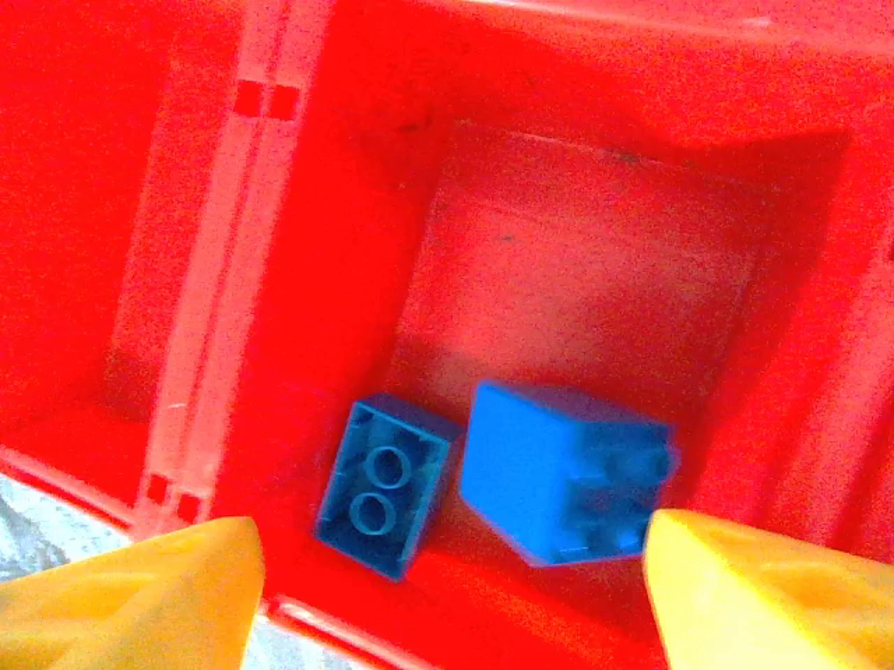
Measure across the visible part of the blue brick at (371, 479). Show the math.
Real size: about 3.1 cm
Opposite edges: (335, 466), (433, 502)
Size in the image = sqrt((433 - 335)^2 + (502 - 466)^2) = 104 px
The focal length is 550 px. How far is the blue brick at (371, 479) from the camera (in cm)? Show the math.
Distance from the camera = focal length * real size / size in the image = 550 * 3.1 / 104 = 16.4 cm
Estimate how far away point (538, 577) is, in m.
0.172
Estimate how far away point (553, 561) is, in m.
0.114
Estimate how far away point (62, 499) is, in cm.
18.2
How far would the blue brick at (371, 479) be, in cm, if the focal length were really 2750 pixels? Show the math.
Distance from the camera = focal length * real size / size in the image = 2750 * 3.1 / 104 = 82.0 cm
